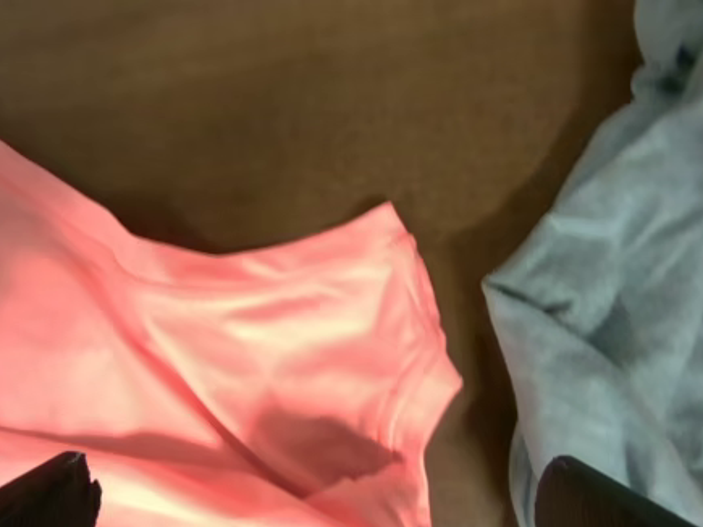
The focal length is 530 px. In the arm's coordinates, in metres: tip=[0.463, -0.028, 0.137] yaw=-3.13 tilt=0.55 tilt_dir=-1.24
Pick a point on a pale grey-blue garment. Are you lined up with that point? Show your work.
Pale grey-blue garment: pixel (660, 296)
Where the gripper would land: (377, 396)
Gap right in the image ~ 0.104 m
Gap up in the image ~ 0.042 m
Image right, in the arm's axes = (cos(yaw), sin(yaw)) = (cos(-3.13), sin(-3.13)) = (-1.000, -0.012)
Image up, in the arm's axes = (-sin(yaw), cos(yaw)) = (0.012, -1.000)
Move = gap right * image right + gap up * image up = 0.104 * (-1.000, -0.012) + 0.042 * (0.012, -1.000) = (-0.103, -0.043) m
Goal = tip + move = (0.463, -0.028) + (-0.103, -0.043) = (0.360, -0.071) m
Distance to move = sqrt((-0.103)**2 + (-0.043)**2) = 0.112 m
Lined up (within 0.02 m)? 0.112 >= 0.02, so no
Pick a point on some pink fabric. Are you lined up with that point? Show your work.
Pink fabric: pixel (23, 337)
Where the gripper would land: (377, 396)
Gap right in the image ~ -0.186 m
Gap up in the image ~ 0.026 m
Image right, in the arm's axes = (cos(yaw), sin(yaw)) = (cos(-3.13), sin(-3.13)) = (-1.000, -0.012)
Image up, in the arm's axes = (-sin(yaw), cos(yaw)) = (0.012, -1.000)
Move = gap right * image right + gap up * image up = -0.186 * (-1.000, -0.012) + 0.026 * (0.012, -1.000) = (0.186, -0.024) m
Goal = tip + move = (0.463, -0.028) + (0.186, -0.024) = (0.649, -0.052) m
Distance to move = sqrt(0.186**2 + (-0.024)**2) = 0.188 m
Lined up (within 0.02 m)? 0.188 >= 0.02, so no
